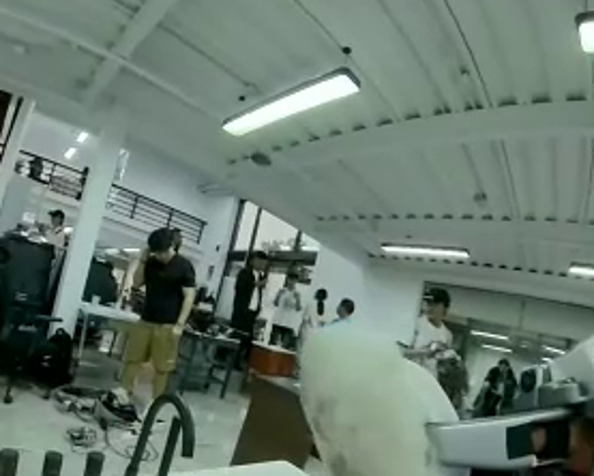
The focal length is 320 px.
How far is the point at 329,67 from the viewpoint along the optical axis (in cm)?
232.1

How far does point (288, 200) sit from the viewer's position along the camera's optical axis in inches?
184.39

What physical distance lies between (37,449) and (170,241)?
172.4cm

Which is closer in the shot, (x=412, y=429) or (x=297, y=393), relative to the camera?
(x=412, y=429)

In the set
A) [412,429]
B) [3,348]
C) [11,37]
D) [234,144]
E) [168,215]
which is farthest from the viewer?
[168,215]

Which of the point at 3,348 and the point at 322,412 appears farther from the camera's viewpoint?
the point at 3,348

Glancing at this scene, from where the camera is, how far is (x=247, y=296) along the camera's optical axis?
4.17m

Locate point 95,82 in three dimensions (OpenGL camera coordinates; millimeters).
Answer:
(-1524, 1402, -2317)

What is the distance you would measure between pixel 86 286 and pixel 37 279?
1.648 feet

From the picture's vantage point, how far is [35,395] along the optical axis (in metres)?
1.63

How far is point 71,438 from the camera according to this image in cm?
132.5

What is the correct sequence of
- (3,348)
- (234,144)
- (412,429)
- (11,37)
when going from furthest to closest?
(234,144)
(11,37)
(3,348)
(412,429)

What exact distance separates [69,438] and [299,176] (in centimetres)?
356.8

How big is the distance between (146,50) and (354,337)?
2.74 m

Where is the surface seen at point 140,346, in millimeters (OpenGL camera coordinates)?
(-1194, -839, -2238)

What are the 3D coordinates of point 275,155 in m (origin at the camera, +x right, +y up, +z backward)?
(-0.197, 0.858, -3.517)

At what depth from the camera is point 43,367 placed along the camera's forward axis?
6.249 feet

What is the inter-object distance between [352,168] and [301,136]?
69.7 cm

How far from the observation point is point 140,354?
2.24 meters

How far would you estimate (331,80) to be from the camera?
6.566 feet

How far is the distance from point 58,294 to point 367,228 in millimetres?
4104

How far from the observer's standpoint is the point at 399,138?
2.71m

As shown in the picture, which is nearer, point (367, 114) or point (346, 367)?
point (346, 367)
